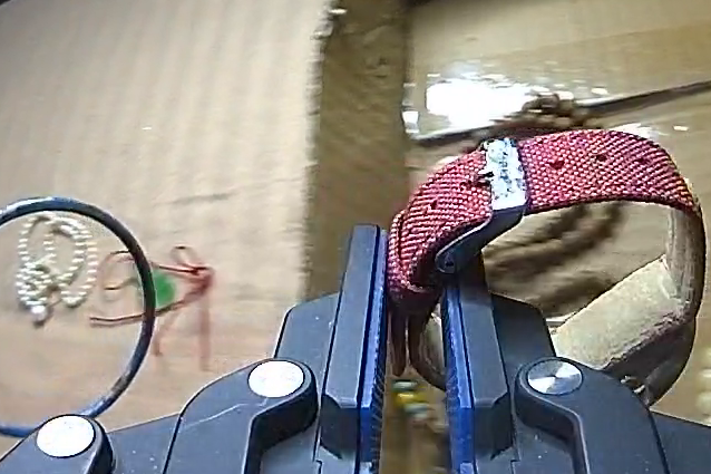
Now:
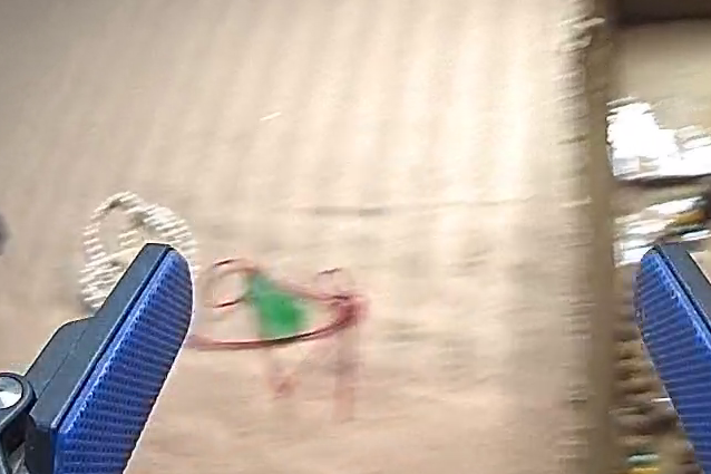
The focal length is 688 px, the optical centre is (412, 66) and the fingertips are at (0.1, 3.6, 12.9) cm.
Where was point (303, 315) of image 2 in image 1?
[172, 288]
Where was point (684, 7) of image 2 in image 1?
out of view
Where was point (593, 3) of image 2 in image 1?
out of view
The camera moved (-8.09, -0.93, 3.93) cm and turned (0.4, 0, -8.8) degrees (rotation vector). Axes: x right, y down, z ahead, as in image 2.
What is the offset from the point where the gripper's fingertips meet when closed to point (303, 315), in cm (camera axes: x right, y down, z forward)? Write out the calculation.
In image 1: (172, 288)
Lens distortion: too large to triangulate
Depth by eye ~ 24.3 cm
Right of the camera ~ -4.1 cm
Down from the camera ~ 9.3 cm
Offset = (right, down, depth) - fingertips = (-4.1, 9.3, 24.3) - (0.1, 3.6, 12.9) = (-4.2, 5.7, 11.4) cm
Is that point where the fingertips would close? no
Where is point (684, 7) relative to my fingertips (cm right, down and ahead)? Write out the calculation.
In image 1: out of view, so can't triangulate
Depth by eye ~ 27.5 cm
Right of the camera ~ 11.6 cm
Down from the camera ~ -2.5 cm
Offset = (right, down, depth) - fingertips = (11.6, -2.5, 27.5) - (0.1, 3.6, 12.9) = (11.5, -6.1, 14.6) cm
Is that point where the fingertips would close? no
